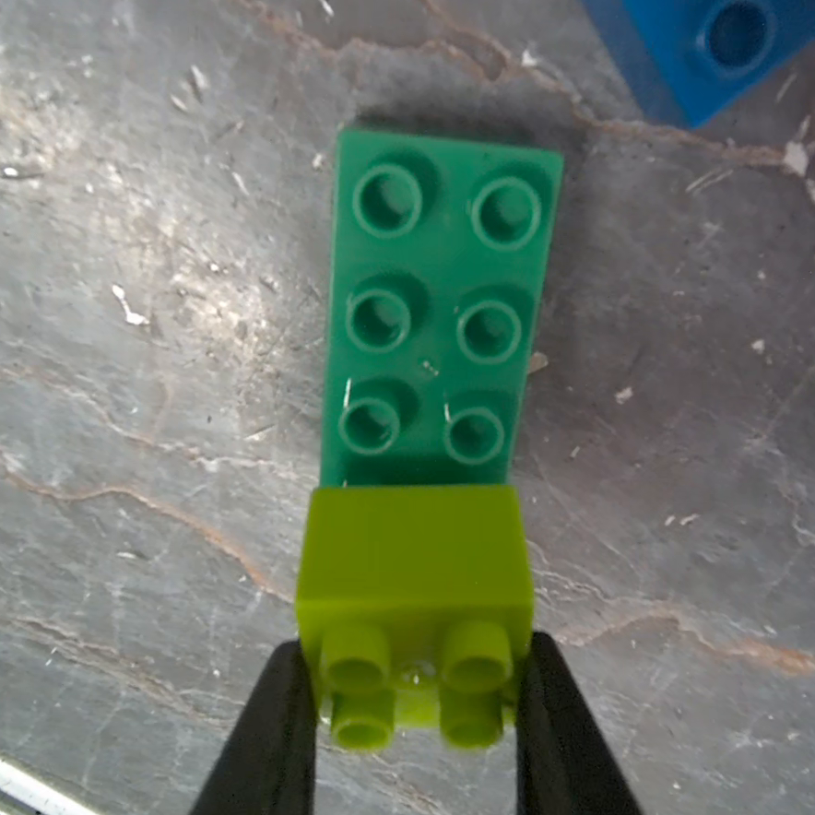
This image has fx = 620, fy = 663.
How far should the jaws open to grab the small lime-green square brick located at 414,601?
3.2 centimetres
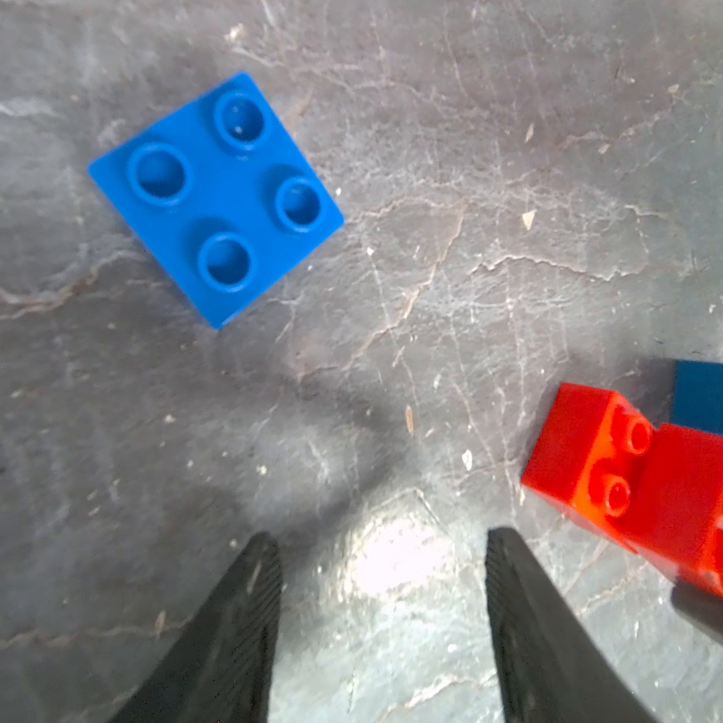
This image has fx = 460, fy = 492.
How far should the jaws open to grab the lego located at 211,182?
3.1 centimetres
